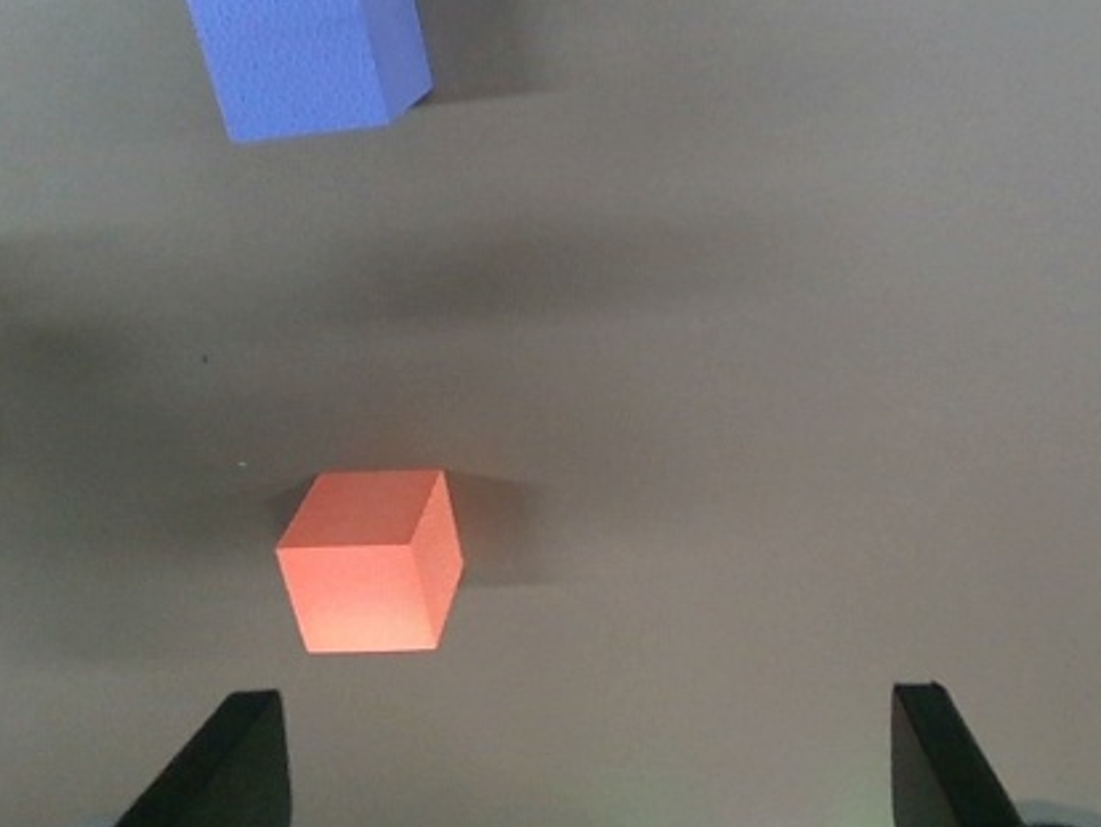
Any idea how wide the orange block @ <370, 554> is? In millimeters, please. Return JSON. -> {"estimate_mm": 85}
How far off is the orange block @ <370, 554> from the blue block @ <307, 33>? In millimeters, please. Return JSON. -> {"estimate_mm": 221}
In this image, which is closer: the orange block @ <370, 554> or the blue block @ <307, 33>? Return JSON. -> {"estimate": "blue block"}
